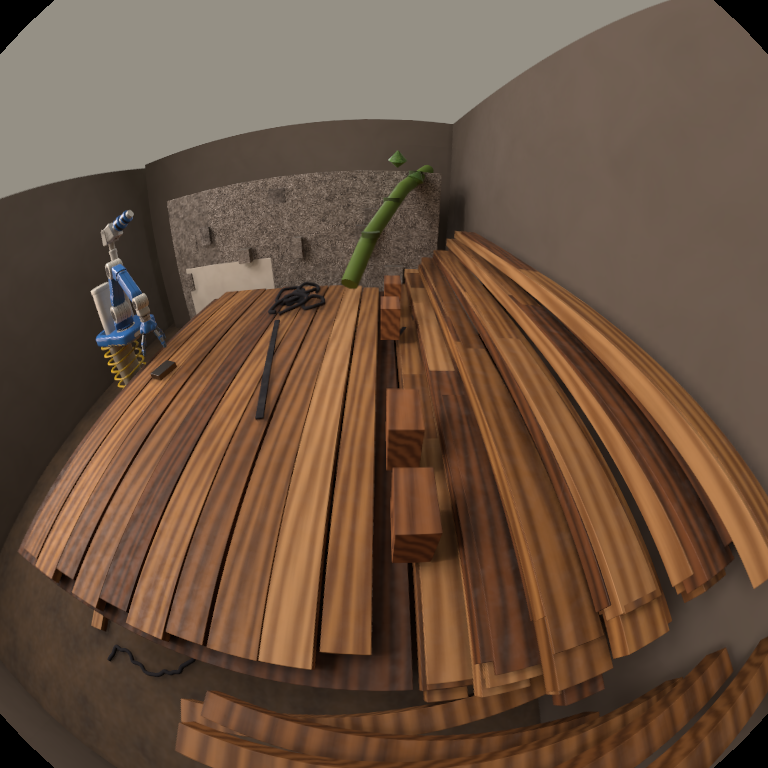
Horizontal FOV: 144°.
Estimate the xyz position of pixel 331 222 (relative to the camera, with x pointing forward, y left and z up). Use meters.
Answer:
(2.286, 0.440, 1.353)

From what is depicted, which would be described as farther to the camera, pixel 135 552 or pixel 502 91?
pixel 502 91

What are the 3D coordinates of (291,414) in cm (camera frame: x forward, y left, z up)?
(117.3, 36.8, -12.1)

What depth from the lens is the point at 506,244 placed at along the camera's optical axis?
156.0 centimetres

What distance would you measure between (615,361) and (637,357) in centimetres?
6.4

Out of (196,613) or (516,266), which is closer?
(196,613)

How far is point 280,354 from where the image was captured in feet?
5.027

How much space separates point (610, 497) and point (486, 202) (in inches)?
78.74

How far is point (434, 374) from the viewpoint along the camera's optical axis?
122.3cm

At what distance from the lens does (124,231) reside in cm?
244.3

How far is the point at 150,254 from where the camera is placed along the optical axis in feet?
10.009

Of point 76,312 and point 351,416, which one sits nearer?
point 351,416

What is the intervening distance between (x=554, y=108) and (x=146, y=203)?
178.60 inches

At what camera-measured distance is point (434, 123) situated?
7.626ft

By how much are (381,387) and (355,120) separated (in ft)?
9.457

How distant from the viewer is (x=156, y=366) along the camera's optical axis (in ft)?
4.730

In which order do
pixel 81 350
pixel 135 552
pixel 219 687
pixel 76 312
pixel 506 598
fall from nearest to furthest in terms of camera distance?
pixel 506 598 → pixel 135 552 → pixel 219 687 → pixel 76 312 → pixel 81 350

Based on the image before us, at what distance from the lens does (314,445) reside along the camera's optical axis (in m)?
1.040

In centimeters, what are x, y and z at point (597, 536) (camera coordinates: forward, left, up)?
(44.5, -42.1, -30.1)

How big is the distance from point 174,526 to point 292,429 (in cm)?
56.4

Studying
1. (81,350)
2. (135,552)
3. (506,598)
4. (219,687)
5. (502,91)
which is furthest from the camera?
(81,350)

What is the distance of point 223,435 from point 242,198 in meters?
2.160

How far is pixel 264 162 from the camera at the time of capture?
252.8 cm
